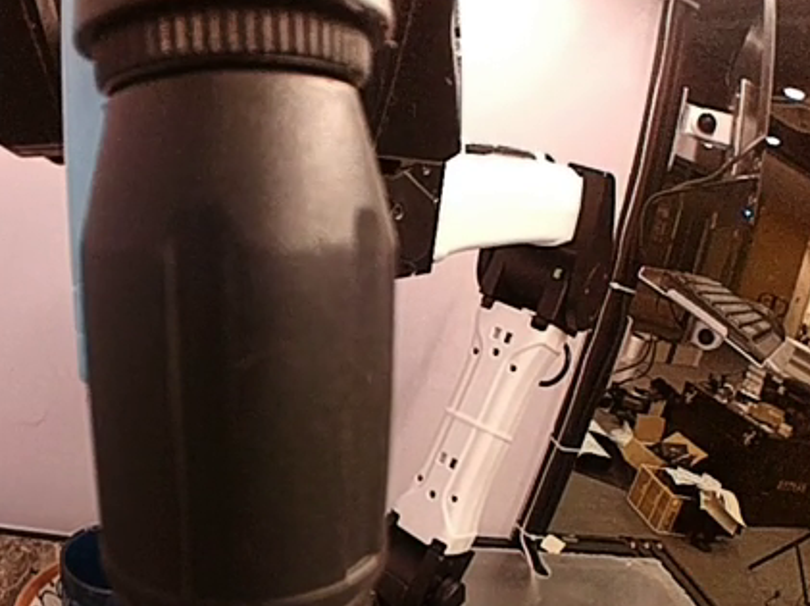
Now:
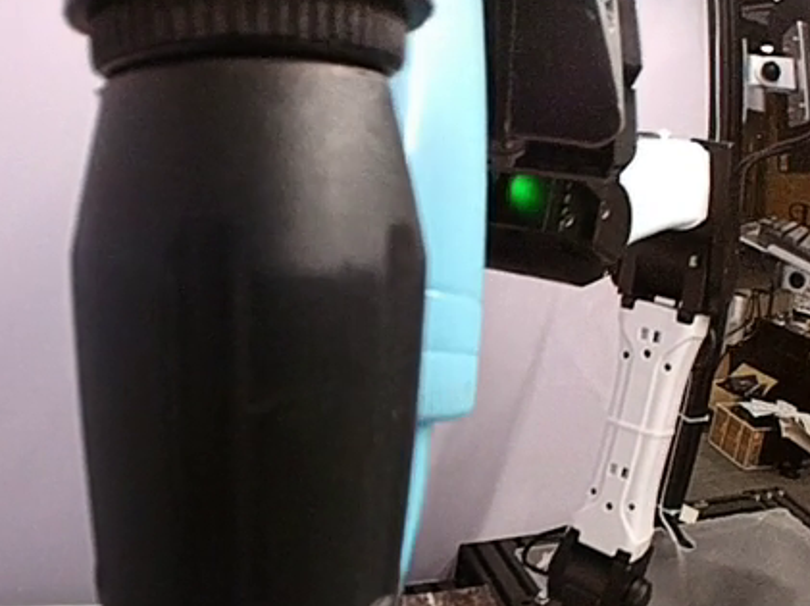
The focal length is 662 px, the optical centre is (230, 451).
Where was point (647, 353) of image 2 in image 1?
[496, 351]
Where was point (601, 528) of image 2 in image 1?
[420, 514]
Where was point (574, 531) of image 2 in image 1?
[394, 514]
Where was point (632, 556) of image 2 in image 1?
[447, 549]
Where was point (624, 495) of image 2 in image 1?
[448, 485]
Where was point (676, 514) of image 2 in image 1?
[537, 540]
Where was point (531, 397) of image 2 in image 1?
[399, 393]
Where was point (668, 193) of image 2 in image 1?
[508, 188]
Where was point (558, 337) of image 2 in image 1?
[436, 340]
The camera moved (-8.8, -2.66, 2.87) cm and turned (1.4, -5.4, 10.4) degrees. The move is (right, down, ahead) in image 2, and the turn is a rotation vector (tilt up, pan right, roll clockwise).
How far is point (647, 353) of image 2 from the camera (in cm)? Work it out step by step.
Match in image 1: (496, 351)
Lens distortion: too large to triangulate
Estimated depth ≈ 41.1 cm
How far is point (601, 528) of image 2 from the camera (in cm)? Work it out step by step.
Match in image 1: (420, 514)
Lens distortion: too large to triangulate
Estimated depth ≈ 45.7 cm
